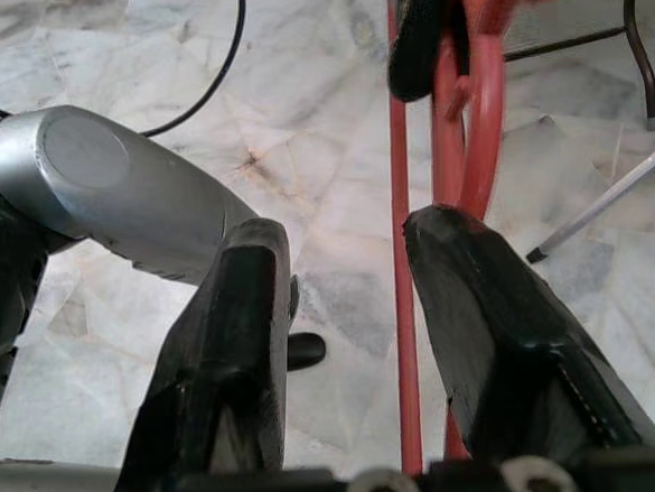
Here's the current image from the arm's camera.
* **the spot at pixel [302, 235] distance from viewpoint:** 100.8 centimeters
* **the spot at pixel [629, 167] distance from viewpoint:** 101.4 centimeters
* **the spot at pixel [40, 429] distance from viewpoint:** 86.0 centimeters
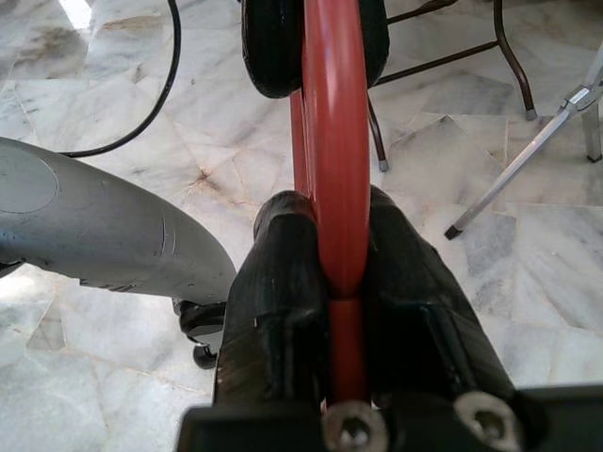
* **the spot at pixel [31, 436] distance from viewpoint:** 78.8 centimeters
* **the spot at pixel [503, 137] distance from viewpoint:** 106.7 centimeters
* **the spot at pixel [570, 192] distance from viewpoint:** 95.3 centimeters
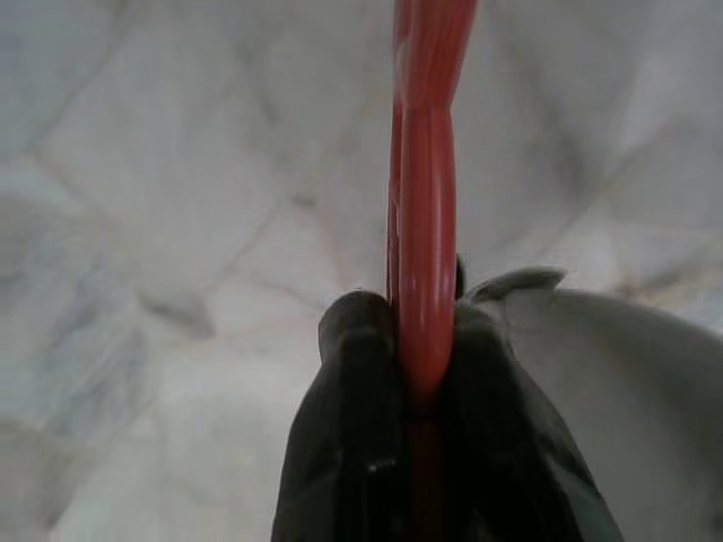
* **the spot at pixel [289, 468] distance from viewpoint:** 6.5 centimeters
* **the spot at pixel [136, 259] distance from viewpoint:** 66.9 centimeters
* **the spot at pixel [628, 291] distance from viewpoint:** 64.7 centimeters
